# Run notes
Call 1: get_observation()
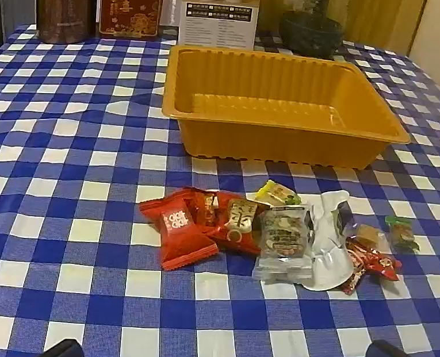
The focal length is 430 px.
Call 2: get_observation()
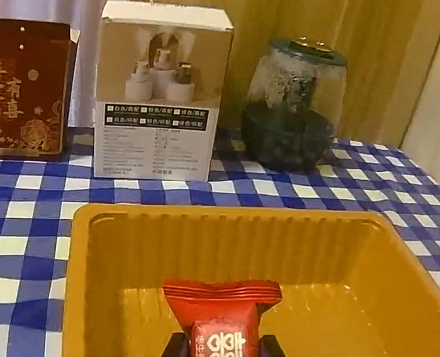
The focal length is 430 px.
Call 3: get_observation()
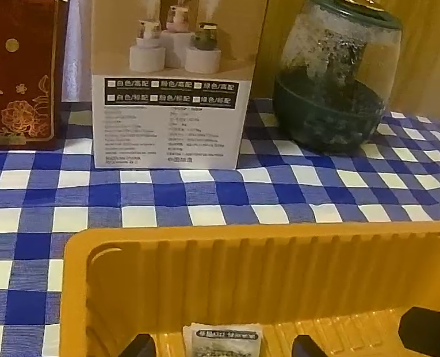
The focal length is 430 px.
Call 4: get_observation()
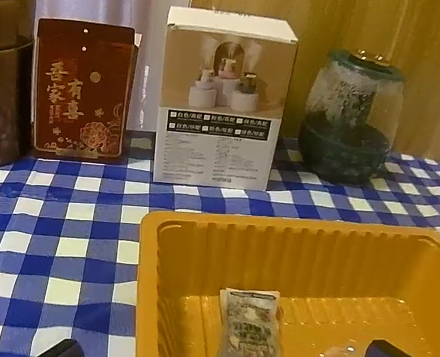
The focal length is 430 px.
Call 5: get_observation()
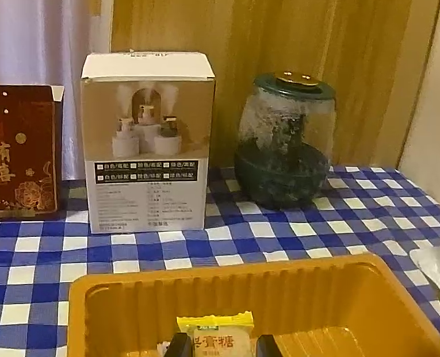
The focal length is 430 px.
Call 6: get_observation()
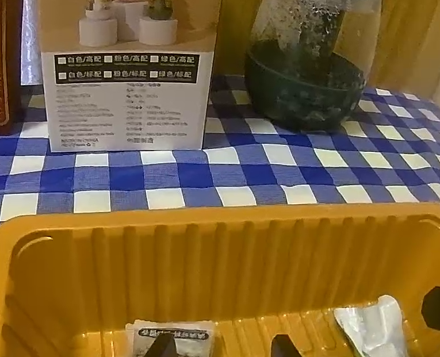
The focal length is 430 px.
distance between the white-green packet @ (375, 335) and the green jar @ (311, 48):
263 millimeters.
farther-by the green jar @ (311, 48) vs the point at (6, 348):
231 millimeters.
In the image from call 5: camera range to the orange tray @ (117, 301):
323 millimeters.
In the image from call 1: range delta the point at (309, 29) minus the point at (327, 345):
462 millimeters.
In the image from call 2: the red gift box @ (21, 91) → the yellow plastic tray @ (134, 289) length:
262 millimeters.
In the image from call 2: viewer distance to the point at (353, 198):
550 millimeters.
